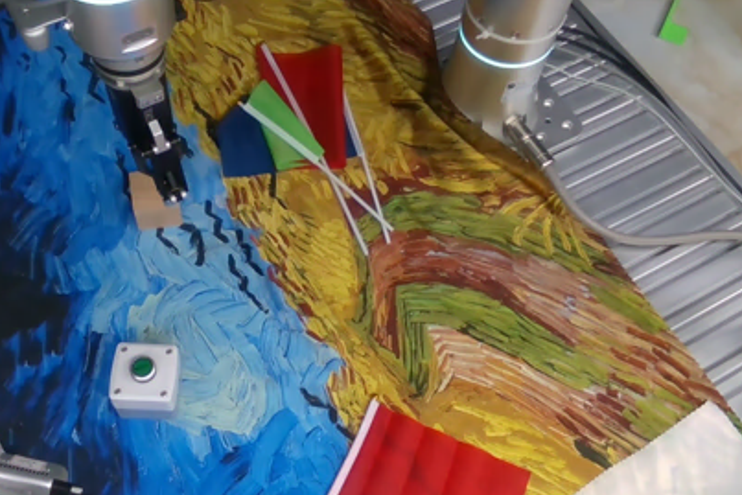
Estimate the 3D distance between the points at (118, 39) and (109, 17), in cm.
2.7
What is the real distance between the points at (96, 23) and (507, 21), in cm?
53.5
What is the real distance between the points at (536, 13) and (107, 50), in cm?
53.5
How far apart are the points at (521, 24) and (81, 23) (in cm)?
55.5
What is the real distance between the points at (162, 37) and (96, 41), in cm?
5.9
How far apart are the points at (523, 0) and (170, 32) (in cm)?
45.6
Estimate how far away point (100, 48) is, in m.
0.734
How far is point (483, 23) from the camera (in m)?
1.049
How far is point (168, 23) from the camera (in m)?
0.746
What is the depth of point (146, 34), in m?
0.729
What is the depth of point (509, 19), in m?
1.019
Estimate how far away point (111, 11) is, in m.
0.693
